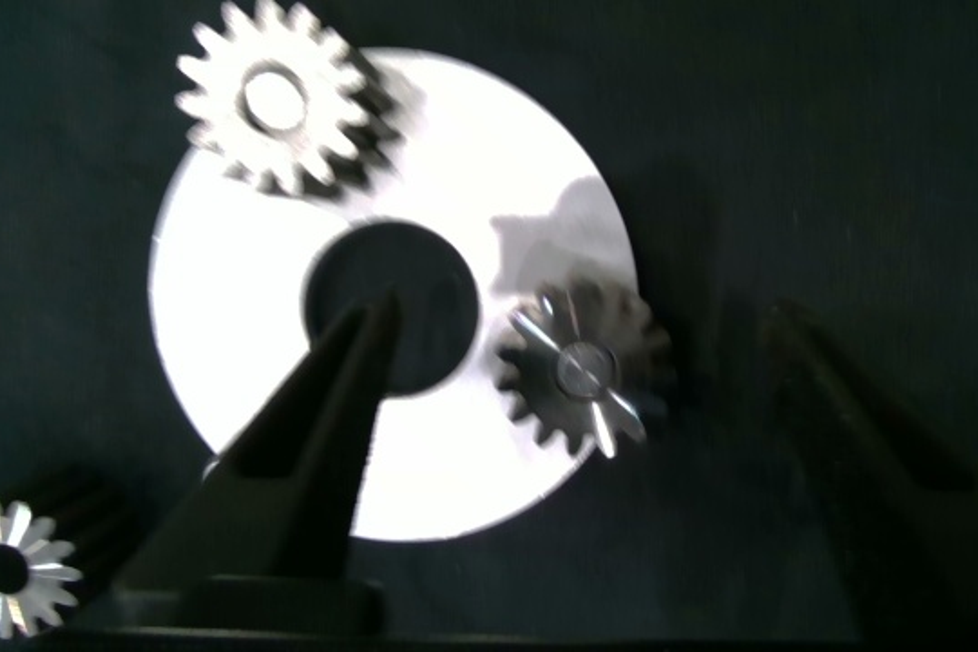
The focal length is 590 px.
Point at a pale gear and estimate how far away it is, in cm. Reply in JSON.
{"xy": [279, 73], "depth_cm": 12.9}
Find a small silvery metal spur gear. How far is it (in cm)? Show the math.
Position in the image: (585, 352)
Endpoints: (567, 449), (600, 282)
Apparent span = sqrt((600 - 567)**2 + (449 - 282)**2) = 170 px
Physical span ~ 4.0 cm
Depth = focal length * physical span / apparent span = 590 * 4.0 / 170 = 13.9 cm
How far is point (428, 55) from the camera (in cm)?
15.8
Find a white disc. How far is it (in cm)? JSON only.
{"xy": [491, 180], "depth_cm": 15.6}
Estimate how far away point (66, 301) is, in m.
0.173
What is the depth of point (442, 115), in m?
0.154
